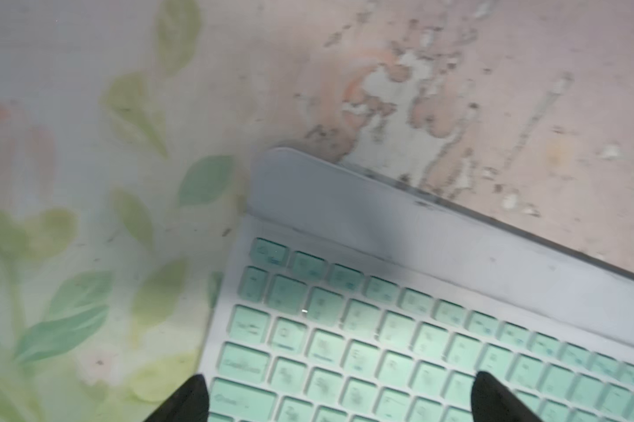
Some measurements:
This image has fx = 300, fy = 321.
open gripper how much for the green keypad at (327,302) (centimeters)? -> Approximately 1.5 cm.
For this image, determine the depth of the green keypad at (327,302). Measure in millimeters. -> Approximately 133 mm.
